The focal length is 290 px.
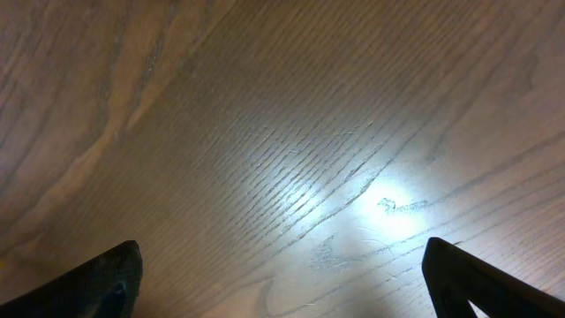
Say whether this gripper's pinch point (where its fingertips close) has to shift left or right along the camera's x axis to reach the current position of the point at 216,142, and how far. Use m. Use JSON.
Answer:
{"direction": "left", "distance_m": 0.048}

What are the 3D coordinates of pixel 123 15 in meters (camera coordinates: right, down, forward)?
(-0.102, -0.093, 0.185)

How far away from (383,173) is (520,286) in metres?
0.166

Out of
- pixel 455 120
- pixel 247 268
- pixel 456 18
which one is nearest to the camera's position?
pixel 456 18

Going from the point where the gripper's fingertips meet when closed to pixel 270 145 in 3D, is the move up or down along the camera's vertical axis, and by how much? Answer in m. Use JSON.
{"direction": "up", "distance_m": 0.044}

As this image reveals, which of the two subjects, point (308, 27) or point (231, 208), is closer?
point (308, 27)

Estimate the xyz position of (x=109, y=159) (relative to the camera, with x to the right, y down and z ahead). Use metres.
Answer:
(-0.136, 0.001, 0.228)

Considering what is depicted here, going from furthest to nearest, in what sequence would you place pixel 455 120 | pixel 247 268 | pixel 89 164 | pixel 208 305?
pixel 208 305 > pixel 247 268 > pixel 89 164 > pixel 455 120

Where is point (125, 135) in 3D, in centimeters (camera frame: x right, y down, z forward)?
(-11.9, -1.7, 21.9)

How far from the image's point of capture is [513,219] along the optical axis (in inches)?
9.28

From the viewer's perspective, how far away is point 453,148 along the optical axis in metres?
0.213

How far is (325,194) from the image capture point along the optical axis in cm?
23.3

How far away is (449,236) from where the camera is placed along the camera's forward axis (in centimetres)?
24.5

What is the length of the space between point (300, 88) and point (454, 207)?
0.524 ft

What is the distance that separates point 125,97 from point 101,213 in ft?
0.364

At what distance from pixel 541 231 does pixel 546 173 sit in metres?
0.057

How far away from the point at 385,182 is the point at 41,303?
21.5 cm

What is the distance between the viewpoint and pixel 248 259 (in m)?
0.264

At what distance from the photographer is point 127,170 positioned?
0.231m

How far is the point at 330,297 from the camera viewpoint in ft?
0.917

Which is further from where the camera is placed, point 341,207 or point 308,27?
point 341,207

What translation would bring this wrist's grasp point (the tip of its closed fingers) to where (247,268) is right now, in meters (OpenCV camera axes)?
(-0.030, 0.068, 0.173)

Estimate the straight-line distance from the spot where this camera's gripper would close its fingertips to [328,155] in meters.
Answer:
0.135

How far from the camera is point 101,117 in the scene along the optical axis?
214 millimetres

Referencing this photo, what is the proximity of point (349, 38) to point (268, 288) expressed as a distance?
0.231 m

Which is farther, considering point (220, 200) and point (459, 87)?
point (220, 200)

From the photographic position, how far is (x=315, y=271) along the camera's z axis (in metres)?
0.267
